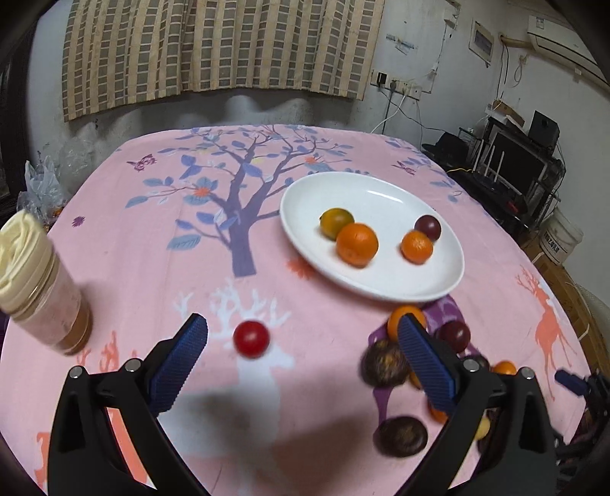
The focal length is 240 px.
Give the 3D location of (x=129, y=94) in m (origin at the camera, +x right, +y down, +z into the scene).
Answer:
(-0.652, -0.593, 0.554)

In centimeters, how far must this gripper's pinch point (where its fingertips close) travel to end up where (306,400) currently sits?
8.4

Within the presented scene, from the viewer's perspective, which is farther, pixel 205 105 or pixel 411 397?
pixel 205 105

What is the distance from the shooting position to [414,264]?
0.275 metres

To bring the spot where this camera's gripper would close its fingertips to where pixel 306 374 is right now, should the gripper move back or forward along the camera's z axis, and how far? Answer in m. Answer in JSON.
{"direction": "forward", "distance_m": 0.041}

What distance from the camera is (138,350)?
0.500ft

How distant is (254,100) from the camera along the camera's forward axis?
0.876m

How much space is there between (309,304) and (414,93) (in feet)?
4.434

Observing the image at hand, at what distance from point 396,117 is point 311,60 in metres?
0.577

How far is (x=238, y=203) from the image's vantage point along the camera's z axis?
319mm

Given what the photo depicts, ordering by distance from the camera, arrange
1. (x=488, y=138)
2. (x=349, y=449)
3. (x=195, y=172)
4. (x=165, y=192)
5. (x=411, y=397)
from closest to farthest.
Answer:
(x=349, y=449) → (x=411, y=397) → (x=165, y=192) → (x=195, y=172) → (x=488, y=138)

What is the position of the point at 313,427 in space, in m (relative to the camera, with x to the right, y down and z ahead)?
(0.009, 0.132, 0.139)

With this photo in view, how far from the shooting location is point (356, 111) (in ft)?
3.345

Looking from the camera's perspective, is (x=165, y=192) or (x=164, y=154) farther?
(x=164, y=154)

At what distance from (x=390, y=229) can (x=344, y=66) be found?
87.2 centimetres

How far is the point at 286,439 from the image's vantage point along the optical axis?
0.130 metres

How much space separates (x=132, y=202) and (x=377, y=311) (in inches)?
14.48

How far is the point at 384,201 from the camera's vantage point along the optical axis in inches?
14.40

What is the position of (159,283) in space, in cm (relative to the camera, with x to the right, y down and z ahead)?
(-14.5, 3.2, 20.6)

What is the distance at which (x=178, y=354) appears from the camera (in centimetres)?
7.8

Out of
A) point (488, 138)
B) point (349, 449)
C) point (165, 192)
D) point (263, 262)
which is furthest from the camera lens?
point (488, 138)

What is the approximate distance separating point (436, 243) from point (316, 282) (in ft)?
0.667

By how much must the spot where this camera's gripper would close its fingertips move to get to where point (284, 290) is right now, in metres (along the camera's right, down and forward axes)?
(-0.017, 0.003, 0.096)

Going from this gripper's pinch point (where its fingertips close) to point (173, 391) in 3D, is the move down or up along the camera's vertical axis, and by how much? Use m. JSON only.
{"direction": "down", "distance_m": 0.019}

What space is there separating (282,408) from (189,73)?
0.988m

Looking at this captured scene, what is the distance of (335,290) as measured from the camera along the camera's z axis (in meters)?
0.233

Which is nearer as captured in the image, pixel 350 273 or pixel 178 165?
pixel 350 273
